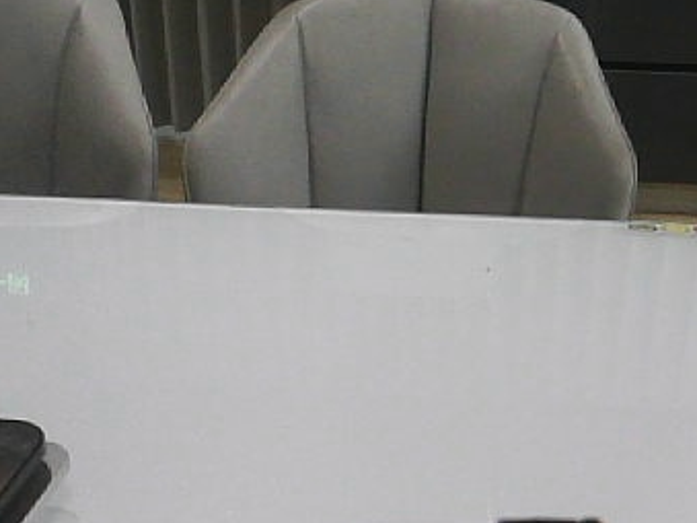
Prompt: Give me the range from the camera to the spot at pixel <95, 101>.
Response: 110.5cm

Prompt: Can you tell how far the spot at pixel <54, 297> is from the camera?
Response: 70.1cm

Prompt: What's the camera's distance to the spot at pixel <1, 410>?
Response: 55.1cm

